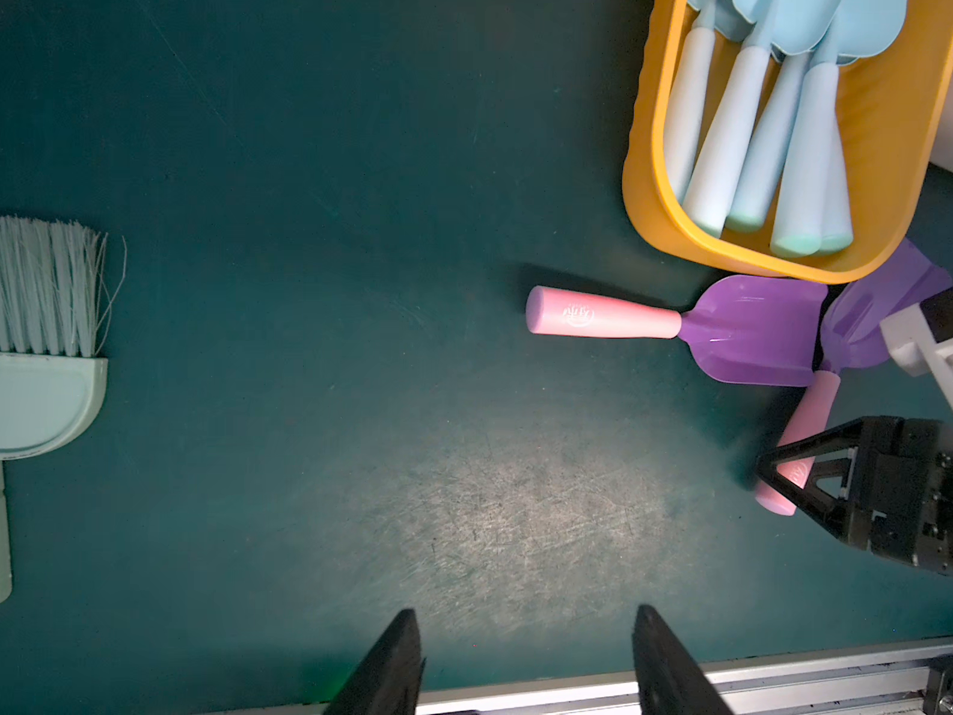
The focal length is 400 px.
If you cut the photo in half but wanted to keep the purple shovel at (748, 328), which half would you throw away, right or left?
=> left
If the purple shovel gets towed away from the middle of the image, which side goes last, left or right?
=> left
